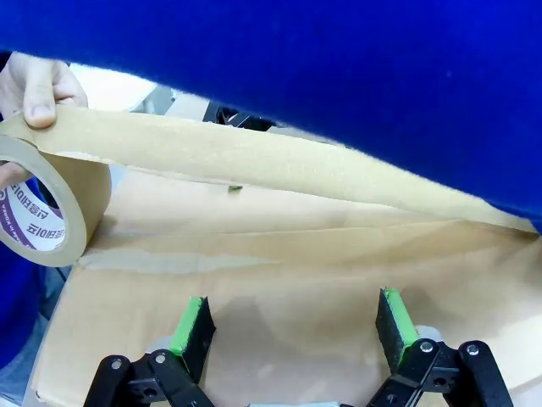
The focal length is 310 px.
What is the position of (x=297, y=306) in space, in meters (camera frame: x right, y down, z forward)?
(0.024, 0.089, 0.268)

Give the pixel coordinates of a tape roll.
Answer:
(38, 213)

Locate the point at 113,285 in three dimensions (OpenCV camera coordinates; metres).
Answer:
(-0.169, 0.083, 0.293)

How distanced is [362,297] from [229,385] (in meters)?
0.142

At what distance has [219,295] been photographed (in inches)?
11.05

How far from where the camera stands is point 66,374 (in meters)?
0.215

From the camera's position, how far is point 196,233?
1.132 feet

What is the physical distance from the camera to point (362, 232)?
1.076 ft

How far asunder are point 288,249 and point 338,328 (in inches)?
3.99

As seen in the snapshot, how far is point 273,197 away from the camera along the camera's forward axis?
0.384 metres

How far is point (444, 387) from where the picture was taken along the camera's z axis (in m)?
0.099

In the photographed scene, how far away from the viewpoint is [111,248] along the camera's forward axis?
0.335 meters

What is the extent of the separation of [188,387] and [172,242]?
0.843 ft

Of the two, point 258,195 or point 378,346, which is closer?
point 378,346

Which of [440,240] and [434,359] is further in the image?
[440,240]

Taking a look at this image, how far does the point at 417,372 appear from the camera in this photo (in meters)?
0.099

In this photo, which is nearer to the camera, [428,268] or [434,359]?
[434,359]

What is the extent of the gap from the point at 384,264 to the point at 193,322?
0.697ft
